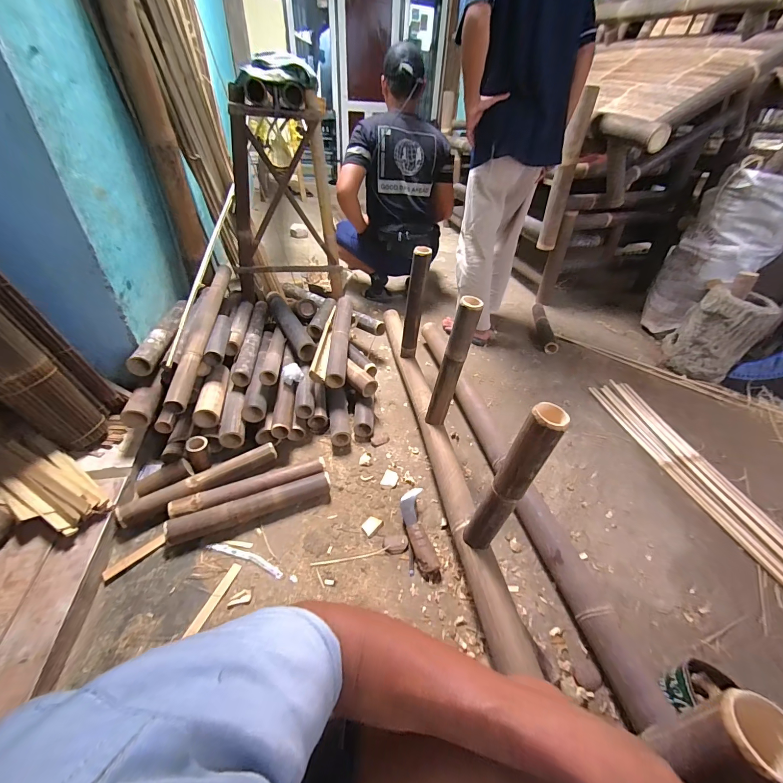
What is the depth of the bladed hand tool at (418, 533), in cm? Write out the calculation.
Edge pixels: (408, 490), (431, 582)
Actual size across the line of sight ≈ 24.7 cm
Size in pixels = √((431 − 408)² + (582 − 490)²) = 95 px
Focal length ≈ 350 px
Distance from the camera = focal length × actual size / size in pixels = 350 × 24.7 / 95 = 91.0 cm
